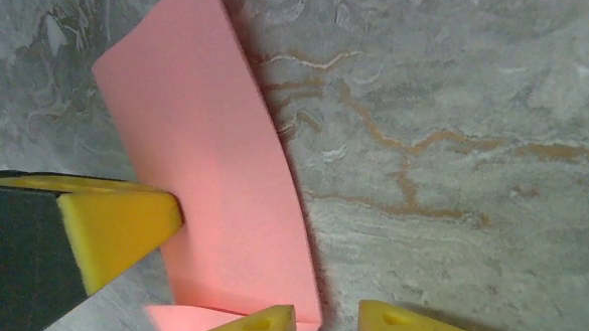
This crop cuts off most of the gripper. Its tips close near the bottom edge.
Fingertips to the creased pink-red paper plane at 175,81: how far in cm?

9.0

